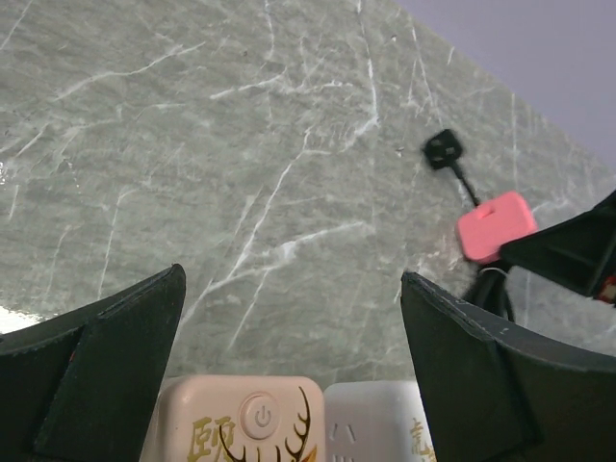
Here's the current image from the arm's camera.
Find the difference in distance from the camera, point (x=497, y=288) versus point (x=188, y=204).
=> 11.2 cm.
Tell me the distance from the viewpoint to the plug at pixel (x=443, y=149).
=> 40.8 cm.
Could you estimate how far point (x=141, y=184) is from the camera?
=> 23.0 cm.
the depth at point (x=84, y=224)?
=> 20.4 cm.
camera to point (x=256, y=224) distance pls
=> 26.2 cm.
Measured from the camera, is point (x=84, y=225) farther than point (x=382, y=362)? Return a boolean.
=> False
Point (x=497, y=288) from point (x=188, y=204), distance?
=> 28.8 cm.
